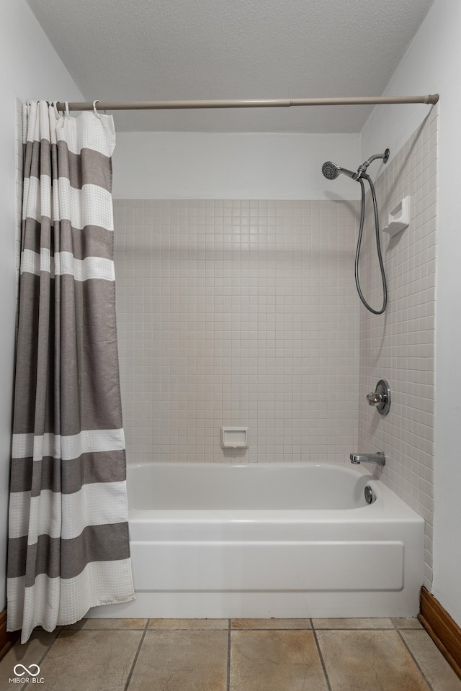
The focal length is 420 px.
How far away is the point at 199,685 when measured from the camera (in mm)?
1326

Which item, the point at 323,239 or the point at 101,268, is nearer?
the point at 101,268

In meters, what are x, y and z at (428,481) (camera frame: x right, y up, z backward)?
(0.78, -0.53, -1.64)

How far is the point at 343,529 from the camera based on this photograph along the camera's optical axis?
1.67 m

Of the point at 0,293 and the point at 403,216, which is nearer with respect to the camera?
the point at 0,293

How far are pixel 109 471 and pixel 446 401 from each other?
1290 millimetres

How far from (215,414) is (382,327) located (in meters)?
1.07

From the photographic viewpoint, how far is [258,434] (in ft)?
8.25

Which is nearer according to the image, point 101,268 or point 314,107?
point 101,268

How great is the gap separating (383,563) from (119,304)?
1.90m

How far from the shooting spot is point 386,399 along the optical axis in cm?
206

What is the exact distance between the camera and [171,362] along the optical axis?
8.26 feet

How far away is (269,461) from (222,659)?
3.85 ft

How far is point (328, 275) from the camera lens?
99.8 inches

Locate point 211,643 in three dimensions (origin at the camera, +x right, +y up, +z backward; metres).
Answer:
(-0.07, -1.09, -1.53)

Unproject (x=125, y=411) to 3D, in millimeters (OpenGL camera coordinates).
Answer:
(-635, -400, -2533)

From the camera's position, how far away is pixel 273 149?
99.7 inches

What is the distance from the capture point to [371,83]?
210 cm

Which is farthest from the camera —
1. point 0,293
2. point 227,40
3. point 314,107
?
point 314,107

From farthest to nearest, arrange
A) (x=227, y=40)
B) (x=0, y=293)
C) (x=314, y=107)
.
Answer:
1. (x=314, y=107)
2. (x=227, y=40)
3. (x=0, y=293)

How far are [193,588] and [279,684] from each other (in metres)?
0.46

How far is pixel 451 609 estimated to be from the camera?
148 centimetres

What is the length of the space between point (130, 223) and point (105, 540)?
5.78 feet
